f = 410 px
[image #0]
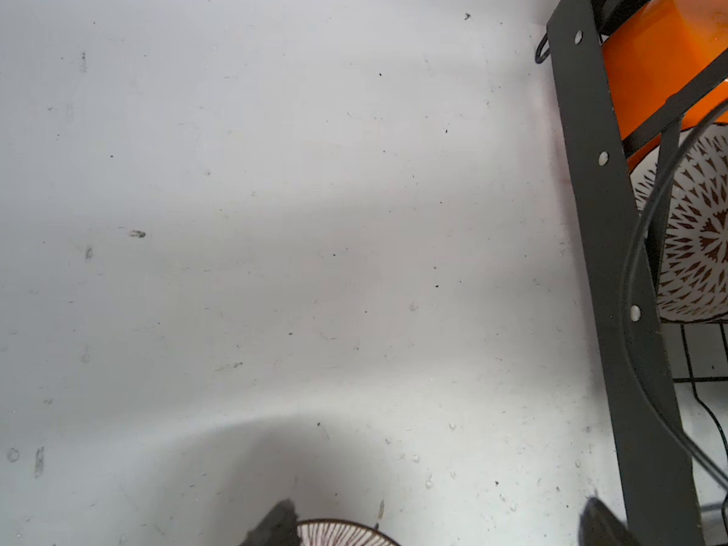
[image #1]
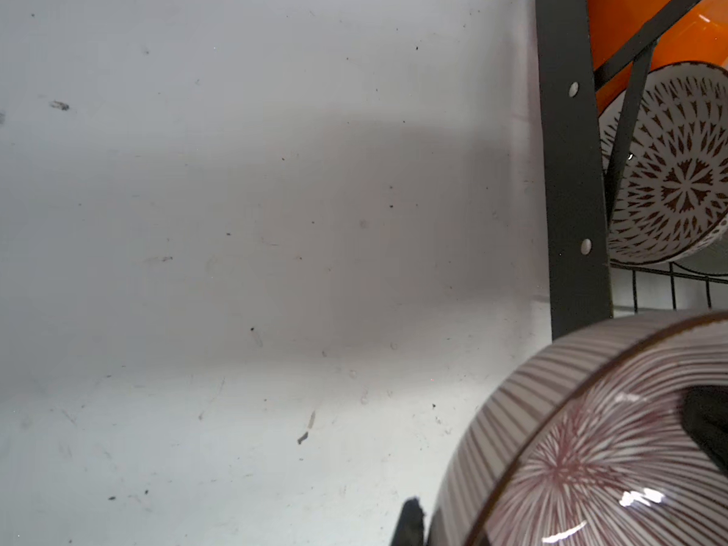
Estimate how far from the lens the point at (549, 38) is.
The distance from the camera to the point at (549, 38) comes out to 266 millimeters.

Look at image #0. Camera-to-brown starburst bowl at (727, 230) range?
In camera coordinates, the brown starburst bowl at (727, 230) has a depth of 226 millimeters.

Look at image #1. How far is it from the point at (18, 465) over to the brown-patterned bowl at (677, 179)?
The distance from the point at (18, 465) to the brown-patterned bowl at (677, 179) is 377 millimeters.

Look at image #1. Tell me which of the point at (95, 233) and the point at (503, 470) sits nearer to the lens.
The nearer to the camera, of the point at (95, 233) and the point at (503, 470), is the point at (503, 470).

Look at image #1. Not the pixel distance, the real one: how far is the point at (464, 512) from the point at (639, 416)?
The point at (639, 416) lies at a distance from the point at (464, 512) of about 78 millimeters.

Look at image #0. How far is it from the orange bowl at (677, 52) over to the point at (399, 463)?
The point at (399, 463) lies at a distance from the orange bowl at (677, 52) of about 282 millimeters.

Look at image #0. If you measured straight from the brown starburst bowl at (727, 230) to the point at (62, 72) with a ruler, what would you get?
In the real scene, the brown starburst bowl at (727, 230) and the point at (62, 72) are separated by 417 millimeters, point to point.

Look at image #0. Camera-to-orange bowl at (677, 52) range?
The orange bowl at (677, 52) lies at roughly 223 millimeters from the camera.

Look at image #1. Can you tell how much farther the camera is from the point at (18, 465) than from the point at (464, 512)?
Relative to the camera, the point at (18, 465) is deeper than the point at (464, 512) by 134 millimeters.

